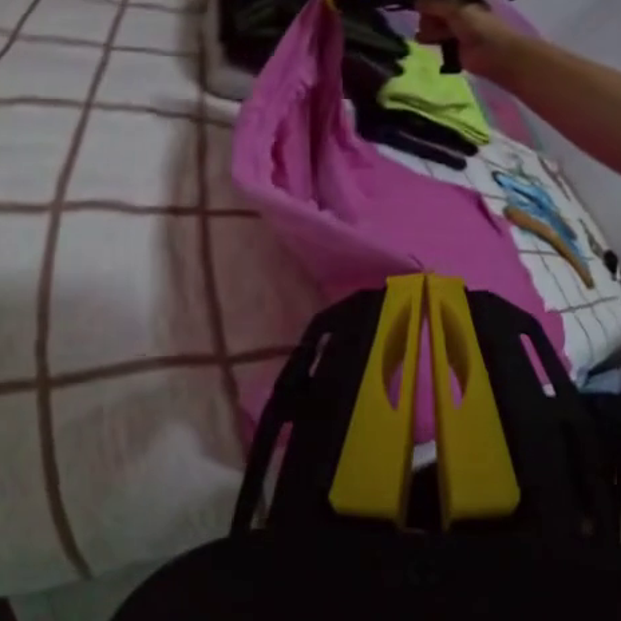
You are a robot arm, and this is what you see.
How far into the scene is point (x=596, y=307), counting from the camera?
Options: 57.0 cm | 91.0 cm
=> 91.0 cm
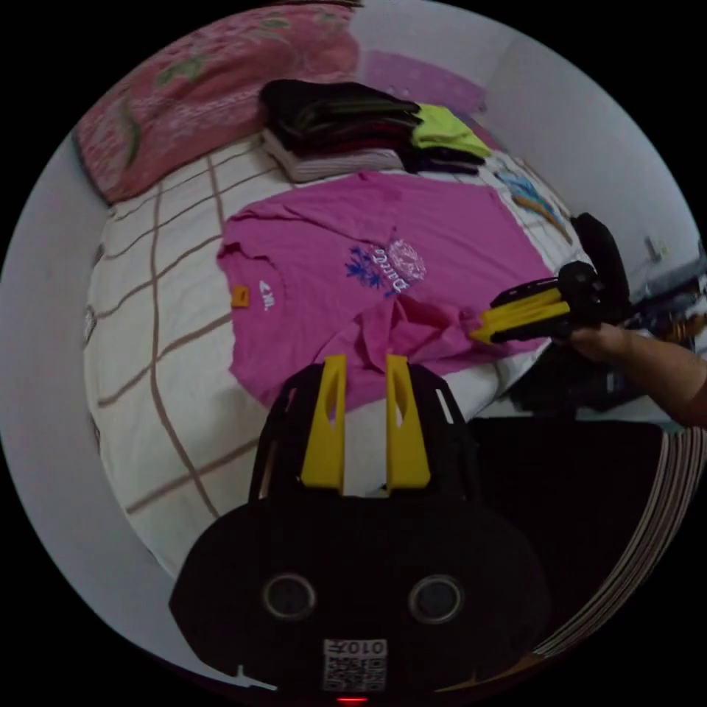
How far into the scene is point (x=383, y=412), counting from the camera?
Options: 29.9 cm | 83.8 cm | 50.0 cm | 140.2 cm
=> 29.9 cm
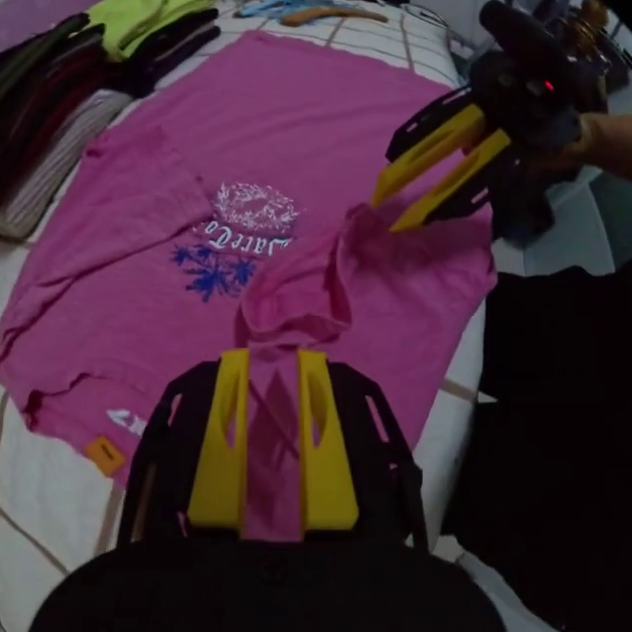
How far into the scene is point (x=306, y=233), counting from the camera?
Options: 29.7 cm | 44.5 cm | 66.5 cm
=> 29.7 cm
